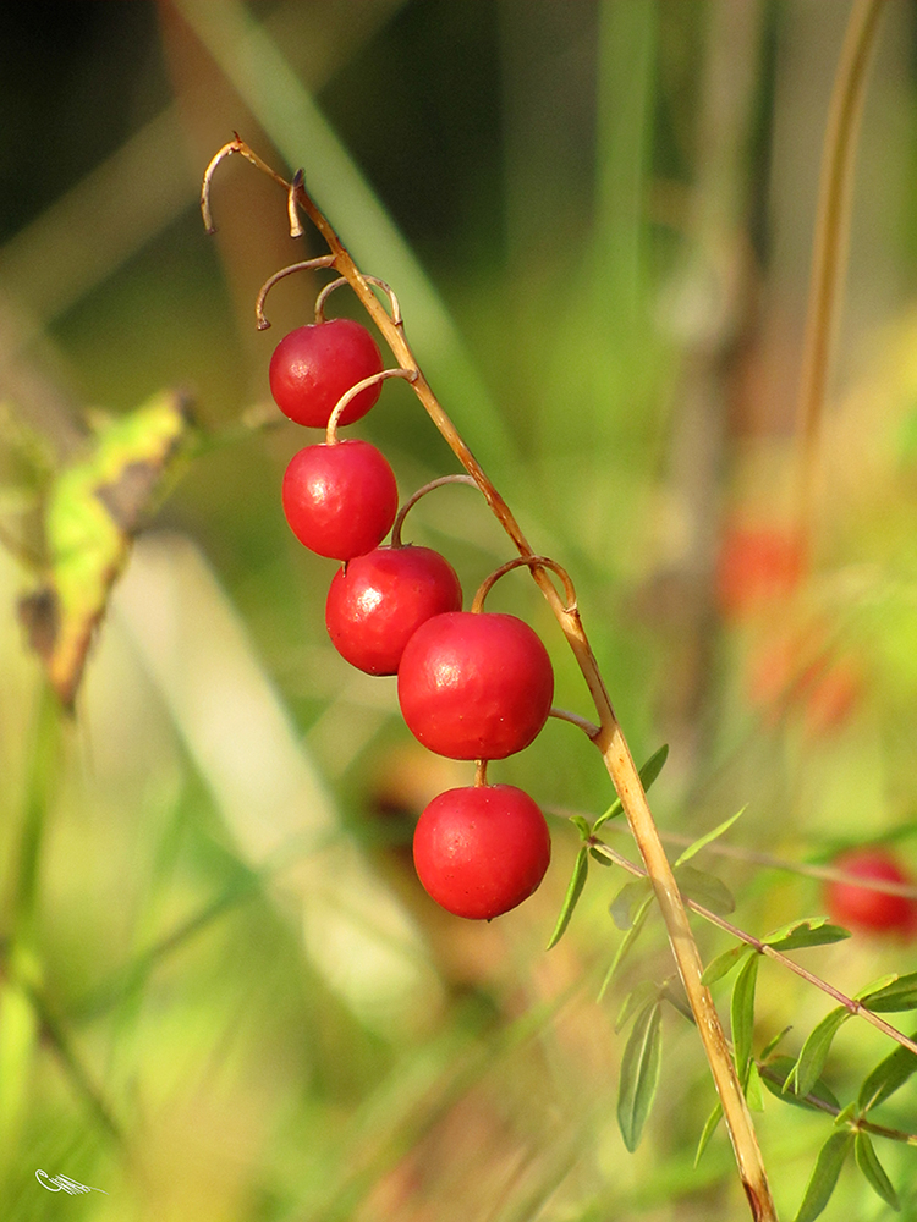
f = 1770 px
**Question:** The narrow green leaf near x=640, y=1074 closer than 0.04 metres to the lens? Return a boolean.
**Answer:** False

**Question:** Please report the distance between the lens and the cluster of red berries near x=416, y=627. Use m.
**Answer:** 0.104 metres

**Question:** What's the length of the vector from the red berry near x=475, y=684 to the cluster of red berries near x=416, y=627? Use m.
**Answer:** 0.008 metres

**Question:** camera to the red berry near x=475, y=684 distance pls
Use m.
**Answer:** 0.097 metres

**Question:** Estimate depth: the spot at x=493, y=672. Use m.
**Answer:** 0.097 metres

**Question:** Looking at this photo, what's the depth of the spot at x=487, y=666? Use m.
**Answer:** 0.096 metres

